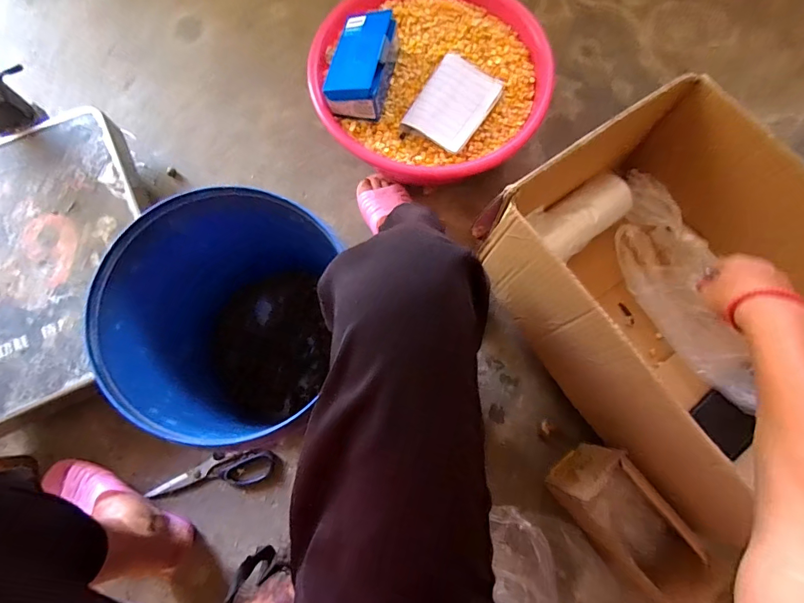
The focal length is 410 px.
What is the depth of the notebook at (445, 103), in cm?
61.5
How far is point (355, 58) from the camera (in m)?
0.567
